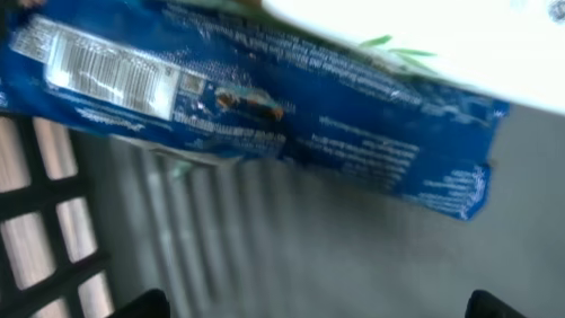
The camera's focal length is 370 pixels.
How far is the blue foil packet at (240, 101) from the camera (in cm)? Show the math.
Real size ≈ 4.6 cm
Endpoints: (228, 157), (259, 23)
Apparent size = sqrt((259 - 228)^2 + (157 - 23)^2) = 138 px
Depth = focal length * real size / apparent size = 370 * 4.6 / 138 = 12.3 cm
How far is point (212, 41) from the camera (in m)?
0.12
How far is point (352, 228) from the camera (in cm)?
17.3
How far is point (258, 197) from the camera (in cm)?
17.3
